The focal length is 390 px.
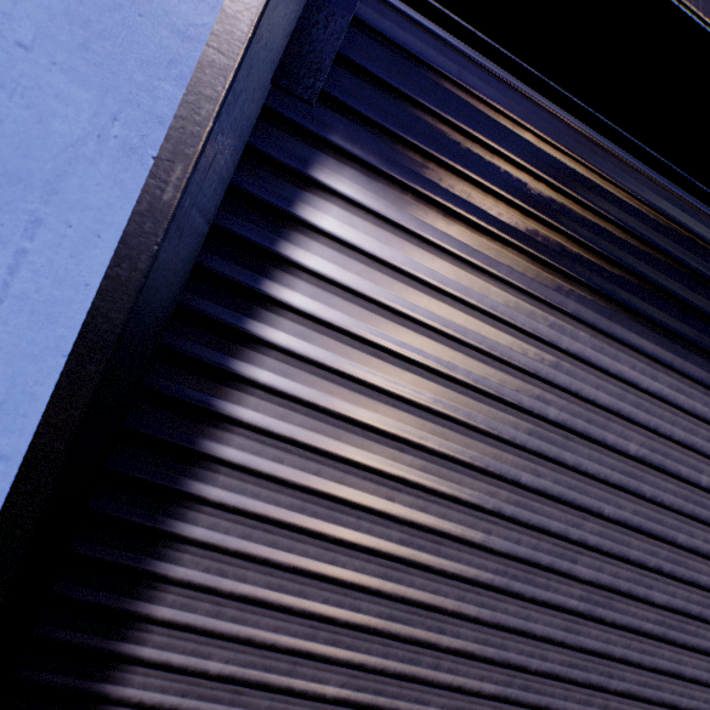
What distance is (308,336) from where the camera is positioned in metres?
1.29

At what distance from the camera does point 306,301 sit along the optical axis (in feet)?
4.21

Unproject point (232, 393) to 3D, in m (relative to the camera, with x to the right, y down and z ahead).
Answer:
(-0.39, 0.13, 1.25)

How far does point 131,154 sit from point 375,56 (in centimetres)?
89

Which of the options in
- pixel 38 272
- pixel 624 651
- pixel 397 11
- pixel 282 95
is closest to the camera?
pixel 38 272

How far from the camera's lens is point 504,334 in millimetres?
1443

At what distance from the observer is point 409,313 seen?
1361 mm

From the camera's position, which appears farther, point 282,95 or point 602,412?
point 602,412

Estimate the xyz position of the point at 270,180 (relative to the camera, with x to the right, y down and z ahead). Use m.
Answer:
(-0.27, -0.56, 1.24)

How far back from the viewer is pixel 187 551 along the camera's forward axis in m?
1.25

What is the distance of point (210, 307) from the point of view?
122 cm

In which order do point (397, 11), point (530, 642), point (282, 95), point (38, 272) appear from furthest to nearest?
point (530, 642)
point (397, 11)
point (282, 95)
point (38, 272)

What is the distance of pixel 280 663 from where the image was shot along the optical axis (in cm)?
134

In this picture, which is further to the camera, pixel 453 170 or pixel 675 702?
pixel 675 702

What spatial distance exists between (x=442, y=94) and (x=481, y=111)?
0.50 ft

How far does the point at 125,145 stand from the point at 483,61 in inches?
50.8

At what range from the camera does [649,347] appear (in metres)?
1.59

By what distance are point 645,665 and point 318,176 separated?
2414 millimetres

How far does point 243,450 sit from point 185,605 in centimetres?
53

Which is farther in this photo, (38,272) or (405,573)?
(405,573)

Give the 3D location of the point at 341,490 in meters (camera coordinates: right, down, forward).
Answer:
(-0.05, 0.47, 1.35)

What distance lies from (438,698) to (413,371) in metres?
1.26

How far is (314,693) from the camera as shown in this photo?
1.37 m
